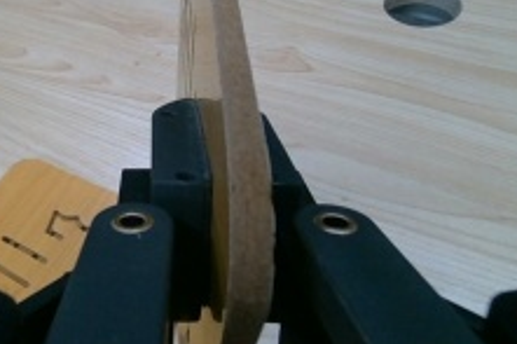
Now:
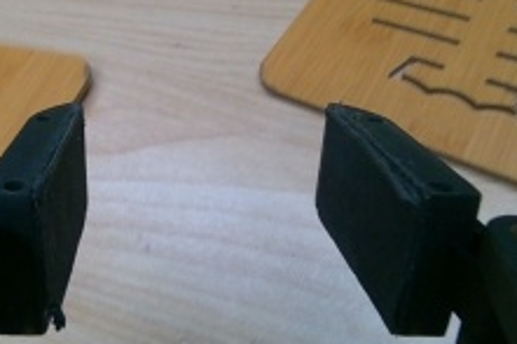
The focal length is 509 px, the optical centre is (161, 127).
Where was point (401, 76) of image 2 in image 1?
hidden
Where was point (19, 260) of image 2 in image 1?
on the gripper
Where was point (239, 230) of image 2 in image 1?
out of view
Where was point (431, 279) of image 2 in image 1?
on the gripper
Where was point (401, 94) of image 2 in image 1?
hidden
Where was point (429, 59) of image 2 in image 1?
out of view
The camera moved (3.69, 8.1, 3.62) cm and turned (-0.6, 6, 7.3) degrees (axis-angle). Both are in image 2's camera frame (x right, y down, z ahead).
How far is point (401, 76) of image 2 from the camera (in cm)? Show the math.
Same point in image 1: hidden, so can't triangulate
Depth ≈ 19.6 cm
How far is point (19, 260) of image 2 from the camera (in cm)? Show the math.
Same point in image 1: it moves with the camera, so can't triangulate
Depth ≈ 7.6 cm
